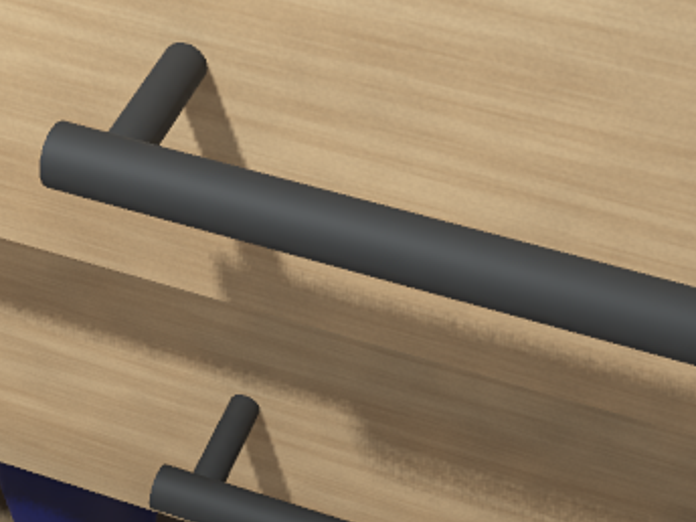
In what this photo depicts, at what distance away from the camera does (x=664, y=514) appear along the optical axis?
344mm

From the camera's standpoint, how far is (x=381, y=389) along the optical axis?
34.7cm

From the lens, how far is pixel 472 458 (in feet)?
1.156

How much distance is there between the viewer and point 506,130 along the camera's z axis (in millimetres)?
245

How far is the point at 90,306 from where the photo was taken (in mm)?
361
